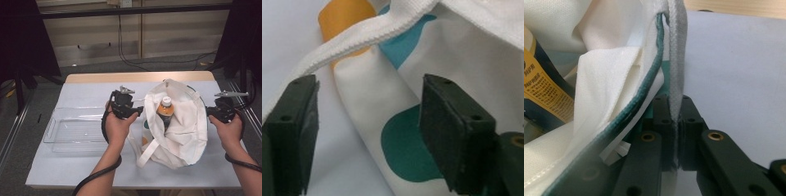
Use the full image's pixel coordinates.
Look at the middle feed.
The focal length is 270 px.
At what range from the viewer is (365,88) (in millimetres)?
207

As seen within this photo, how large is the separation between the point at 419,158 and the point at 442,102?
0.11 meters

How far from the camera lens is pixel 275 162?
7.0cm

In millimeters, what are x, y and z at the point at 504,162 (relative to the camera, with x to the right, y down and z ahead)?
(26, 15, 70)

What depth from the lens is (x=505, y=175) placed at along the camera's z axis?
0.225ft

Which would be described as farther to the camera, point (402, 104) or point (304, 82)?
point (402, 104)

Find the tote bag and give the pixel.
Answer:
[478, 73]

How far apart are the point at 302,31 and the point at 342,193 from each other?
0.514 ft

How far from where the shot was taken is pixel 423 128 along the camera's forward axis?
0.10 m

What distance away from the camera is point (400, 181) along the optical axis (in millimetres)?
193

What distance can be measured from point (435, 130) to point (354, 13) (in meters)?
0.15

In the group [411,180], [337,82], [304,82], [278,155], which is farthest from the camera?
[337,82]

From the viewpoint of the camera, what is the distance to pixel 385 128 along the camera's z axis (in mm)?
200

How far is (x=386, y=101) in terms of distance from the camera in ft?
0.66

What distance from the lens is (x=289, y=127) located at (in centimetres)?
6.8

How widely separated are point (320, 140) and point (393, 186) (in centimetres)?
6.5

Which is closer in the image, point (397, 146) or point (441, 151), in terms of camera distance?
point (441, 151)

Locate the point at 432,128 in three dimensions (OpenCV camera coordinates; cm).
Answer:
(1.3, 1.0, 9.5)
